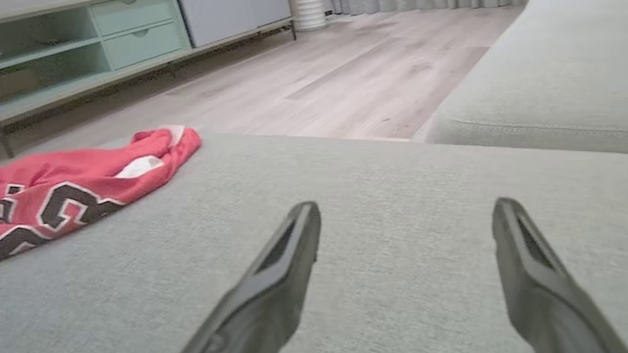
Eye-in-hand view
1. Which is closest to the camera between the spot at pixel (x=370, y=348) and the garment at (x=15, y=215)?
The spot at pixel (x=370, y=348)
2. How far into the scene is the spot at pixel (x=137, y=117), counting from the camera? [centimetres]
208.4 cm
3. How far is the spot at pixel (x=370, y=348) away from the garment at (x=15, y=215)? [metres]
0.325 m
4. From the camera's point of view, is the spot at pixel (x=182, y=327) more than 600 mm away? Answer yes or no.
No
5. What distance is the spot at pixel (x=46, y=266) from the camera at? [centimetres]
36.3 cm
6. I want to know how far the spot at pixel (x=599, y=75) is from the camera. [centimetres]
54.0 cm
